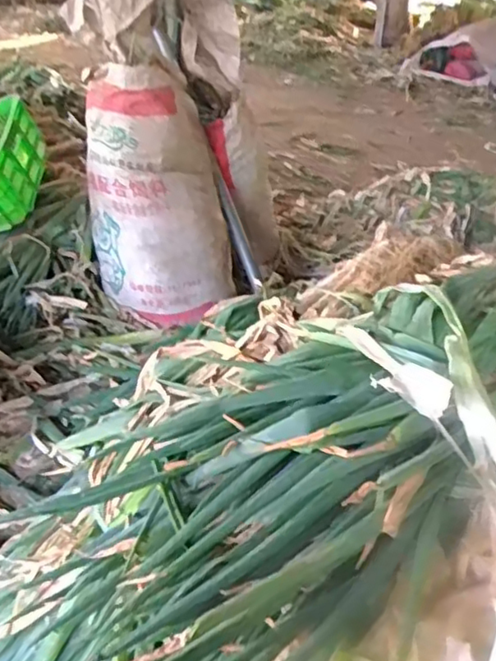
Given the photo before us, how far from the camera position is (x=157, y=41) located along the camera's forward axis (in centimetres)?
181.4

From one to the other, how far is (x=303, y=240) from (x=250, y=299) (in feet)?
3.416

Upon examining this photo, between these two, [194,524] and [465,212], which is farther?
[465,212]

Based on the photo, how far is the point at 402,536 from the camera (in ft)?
2.102

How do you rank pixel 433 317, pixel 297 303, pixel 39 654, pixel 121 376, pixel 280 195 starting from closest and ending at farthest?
pixel 433 317
pixel 39 654
pixel 297 303
pixel 121 376
pixel 280 195

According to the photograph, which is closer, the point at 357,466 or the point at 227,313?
the point at 357,466

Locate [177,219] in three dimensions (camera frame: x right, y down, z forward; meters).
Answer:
(-0.183, -0.290, 1.666)

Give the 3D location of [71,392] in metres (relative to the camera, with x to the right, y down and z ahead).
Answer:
(-0.422, 0.148, 1.516)

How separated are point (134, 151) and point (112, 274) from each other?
34.7 centimetres

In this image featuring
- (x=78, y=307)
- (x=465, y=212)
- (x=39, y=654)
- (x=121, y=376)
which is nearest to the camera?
(x=39, y=654)

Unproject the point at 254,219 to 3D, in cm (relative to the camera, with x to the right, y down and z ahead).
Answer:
(2.2, -35.6, 205.8)

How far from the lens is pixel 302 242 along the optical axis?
2.329 m

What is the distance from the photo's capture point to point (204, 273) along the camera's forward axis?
174.0 cm

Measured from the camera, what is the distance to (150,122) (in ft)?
5.175

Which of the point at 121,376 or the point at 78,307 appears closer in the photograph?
the point at 121,376

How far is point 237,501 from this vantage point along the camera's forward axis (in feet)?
2.147

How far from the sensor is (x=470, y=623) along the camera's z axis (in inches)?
22.39

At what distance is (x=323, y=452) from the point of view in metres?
0.677

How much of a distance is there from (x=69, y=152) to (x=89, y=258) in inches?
17.38

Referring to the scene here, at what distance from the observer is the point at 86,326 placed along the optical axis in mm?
1734

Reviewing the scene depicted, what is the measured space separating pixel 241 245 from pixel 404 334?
126.9 cm

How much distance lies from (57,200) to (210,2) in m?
0.715

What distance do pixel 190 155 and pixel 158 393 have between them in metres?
0.895
